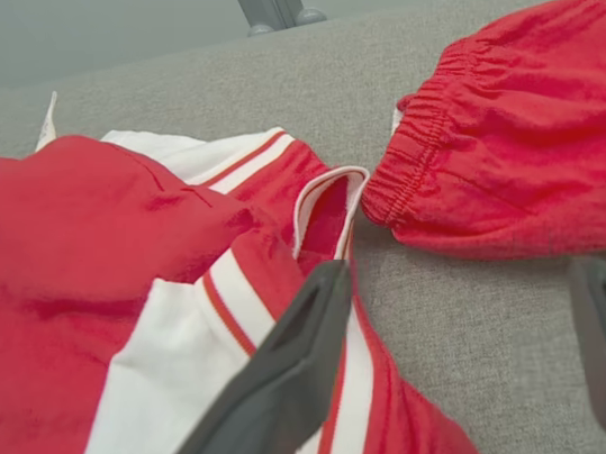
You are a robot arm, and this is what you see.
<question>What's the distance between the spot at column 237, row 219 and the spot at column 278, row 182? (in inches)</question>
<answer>1.6 inches</answer>
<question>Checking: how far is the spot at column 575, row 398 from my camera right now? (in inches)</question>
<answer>6.6 inches</answer>
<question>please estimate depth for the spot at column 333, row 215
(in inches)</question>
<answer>9.0 inches</answer>
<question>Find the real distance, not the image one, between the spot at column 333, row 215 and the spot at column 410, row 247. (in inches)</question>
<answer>1.3 inches</answer>
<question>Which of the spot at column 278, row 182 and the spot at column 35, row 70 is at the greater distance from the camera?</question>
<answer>the spot at column 35, row 70</answer>
